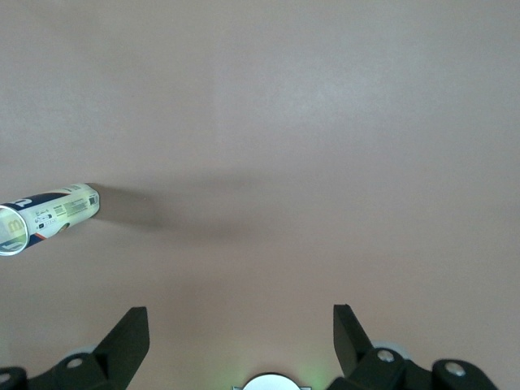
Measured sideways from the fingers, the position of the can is 324 mm left.
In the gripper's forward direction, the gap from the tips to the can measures 300 mm.
